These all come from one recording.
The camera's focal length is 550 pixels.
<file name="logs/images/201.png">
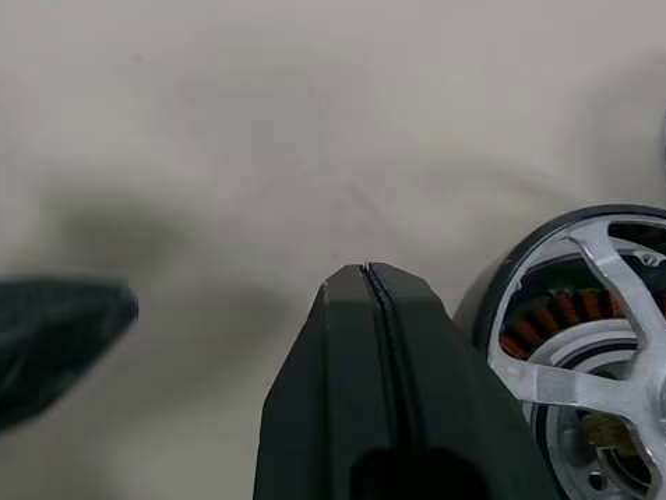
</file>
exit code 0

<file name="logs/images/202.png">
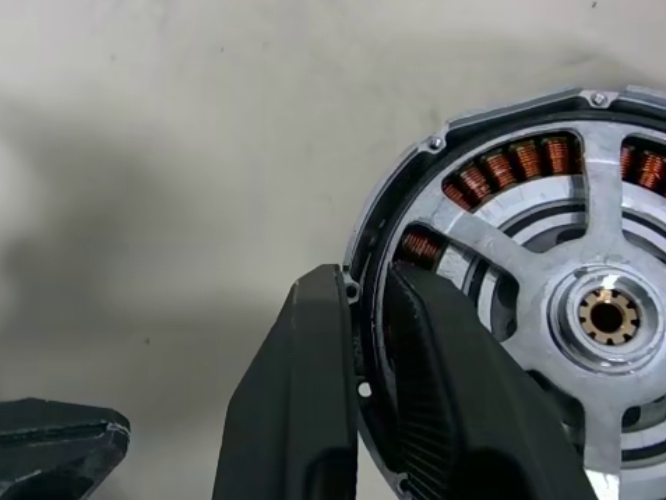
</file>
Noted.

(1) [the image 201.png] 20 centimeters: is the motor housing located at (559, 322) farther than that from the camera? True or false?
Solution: false
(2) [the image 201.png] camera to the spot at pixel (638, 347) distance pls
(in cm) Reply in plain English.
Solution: Depth: 11.7 centimeters.
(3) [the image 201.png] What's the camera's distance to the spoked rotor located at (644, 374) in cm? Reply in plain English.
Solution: Around 11.2 centimeters.
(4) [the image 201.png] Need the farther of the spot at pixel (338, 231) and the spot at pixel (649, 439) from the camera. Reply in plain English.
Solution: The spot at pixel (338, 231).
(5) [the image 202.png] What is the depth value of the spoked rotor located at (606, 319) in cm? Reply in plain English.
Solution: That's 9.1 centimeters.
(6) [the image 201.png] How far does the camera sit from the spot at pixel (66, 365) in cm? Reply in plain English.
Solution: Close to 10.8 centimeters.
